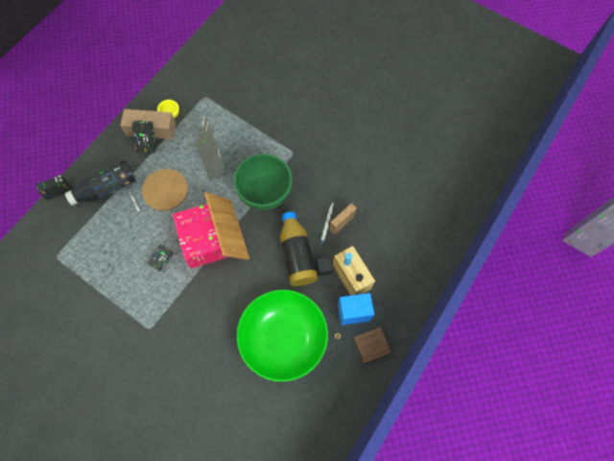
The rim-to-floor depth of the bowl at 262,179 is 6 cm.
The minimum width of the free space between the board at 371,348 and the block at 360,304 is 2 cm.
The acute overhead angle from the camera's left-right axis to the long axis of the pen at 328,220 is 75°.
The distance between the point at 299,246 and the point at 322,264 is 6 cm.
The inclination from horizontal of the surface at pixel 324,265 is 1°.
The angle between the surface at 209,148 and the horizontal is 72°.
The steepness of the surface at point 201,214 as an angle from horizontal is 0°.
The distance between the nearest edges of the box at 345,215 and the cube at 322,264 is 6 cm.
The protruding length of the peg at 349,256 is 4 cm.
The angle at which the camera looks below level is 69°.
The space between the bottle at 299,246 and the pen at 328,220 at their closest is 3 cm.
